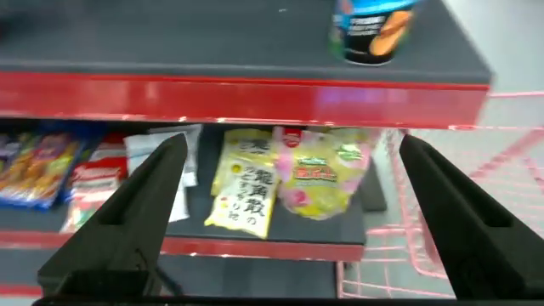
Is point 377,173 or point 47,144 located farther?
point 377,173

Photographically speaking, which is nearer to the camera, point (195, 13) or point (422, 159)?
point (422, 159)

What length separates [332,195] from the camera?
0.536 m

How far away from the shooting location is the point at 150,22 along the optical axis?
0.958 ft

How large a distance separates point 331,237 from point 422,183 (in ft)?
1.645

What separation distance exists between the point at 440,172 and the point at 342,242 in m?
0.514

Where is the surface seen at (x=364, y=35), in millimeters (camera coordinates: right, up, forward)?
(73, 89, 213)

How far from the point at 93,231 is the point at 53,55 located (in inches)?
10.12

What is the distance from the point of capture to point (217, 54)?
9.80 inches

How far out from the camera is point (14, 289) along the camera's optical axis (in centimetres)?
89.1

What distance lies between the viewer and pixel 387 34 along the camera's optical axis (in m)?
0.211

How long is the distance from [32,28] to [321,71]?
0.298m

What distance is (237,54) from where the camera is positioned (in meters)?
0.248

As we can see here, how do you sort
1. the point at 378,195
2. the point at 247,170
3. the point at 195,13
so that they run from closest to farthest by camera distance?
the point at 195,13
the point at 247,170
the point at 378,195

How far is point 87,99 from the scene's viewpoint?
24.7 centimetres

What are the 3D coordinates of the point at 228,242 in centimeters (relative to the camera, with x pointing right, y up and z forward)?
(-8.5, -18.8, 58.0)

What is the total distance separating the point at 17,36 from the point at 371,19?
331mm

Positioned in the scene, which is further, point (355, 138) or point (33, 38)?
point (355, 138)

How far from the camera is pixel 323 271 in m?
0.899

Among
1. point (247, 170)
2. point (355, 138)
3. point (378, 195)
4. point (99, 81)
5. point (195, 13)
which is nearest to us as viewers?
point (99, 81)

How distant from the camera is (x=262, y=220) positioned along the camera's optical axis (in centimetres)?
58.0

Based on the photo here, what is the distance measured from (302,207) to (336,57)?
0.385 metres

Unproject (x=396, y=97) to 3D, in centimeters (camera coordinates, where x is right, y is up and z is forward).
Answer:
(10.7, 4.6, 23.5)
